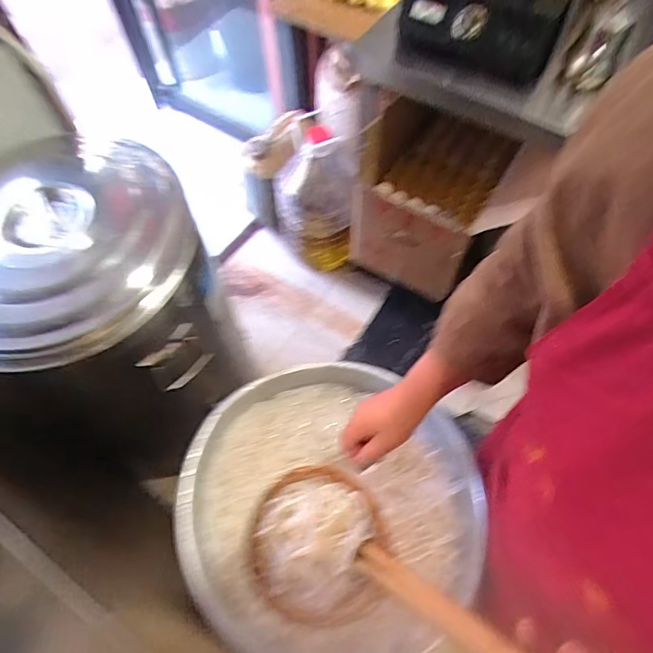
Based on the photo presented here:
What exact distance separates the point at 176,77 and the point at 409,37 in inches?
56.97

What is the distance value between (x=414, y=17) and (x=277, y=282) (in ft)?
3.025

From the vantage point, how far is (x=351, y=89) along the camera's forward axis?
142.5 centimetres

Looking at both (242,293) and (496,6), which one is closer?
(496,6)

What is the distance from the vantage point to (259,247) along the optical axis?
1.686 meters

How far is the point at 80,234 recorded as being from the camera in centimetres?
68.5

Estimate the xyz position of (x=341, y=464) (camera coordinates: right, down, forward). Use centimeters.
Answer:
(2.5, 22.8, 74.5)

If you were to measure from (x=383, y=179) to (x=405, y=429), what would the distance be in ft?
3.118

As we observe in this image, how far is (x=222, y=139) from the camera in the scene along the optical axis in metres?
1.938

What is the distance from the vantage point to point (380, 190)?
51.03 inches

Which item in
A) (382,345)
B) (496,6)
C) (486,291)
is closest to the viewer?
(486,291)

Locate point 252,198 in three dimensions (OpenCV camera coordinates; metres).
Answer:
(-0.275, -0.472, 1.661)

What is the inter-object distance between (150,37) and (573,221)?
1.980 metres

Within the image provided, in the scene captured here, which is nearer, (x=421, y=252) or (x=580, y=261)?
(x=580, y=261)

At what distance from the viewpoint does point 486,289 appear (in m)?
0.466

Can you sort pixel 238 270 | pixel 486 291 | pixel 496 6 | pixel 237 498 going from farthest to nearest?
pixel 238 270 > pixel 496 6 > pixel 237 498 > pixel 486 291

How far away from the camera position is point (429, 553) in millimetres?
673

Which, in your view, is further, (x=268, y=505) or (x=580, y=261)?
(x=268, y=505)

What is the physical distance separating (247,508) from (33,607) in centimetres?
31.0

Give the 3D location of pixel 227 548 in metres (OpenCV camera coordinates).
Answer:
(-0.153, 0.341, 0.690)

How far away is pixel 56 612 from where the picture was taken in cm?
46.8

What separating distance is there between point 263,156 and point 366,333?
2.263 ft

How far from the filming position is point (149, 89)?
1859 mm
